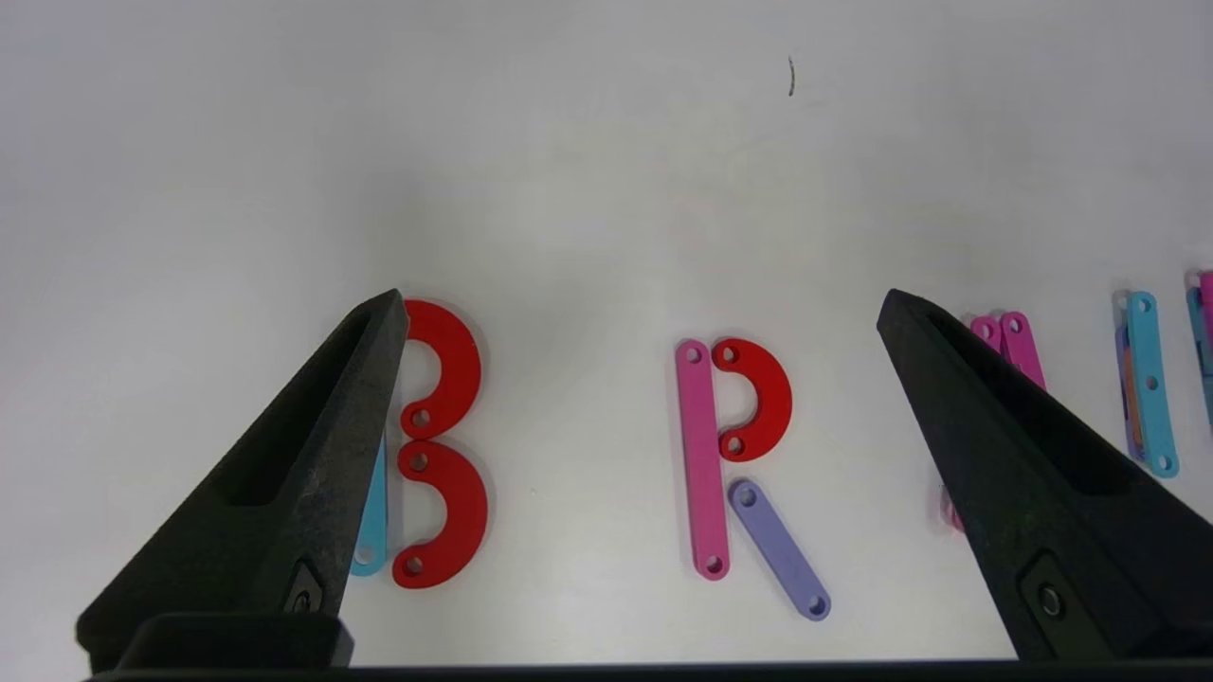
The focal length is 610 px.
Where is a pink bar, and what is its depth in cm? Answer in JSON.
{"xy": [693, 358], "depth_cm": 34.8}
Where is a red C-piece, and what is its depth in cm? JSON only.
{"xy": [739, 356], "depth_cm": 35.1}
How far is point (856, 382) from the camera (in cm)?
36.5
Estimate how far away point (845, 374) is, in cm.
36.5
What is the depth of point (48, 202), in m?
0.305
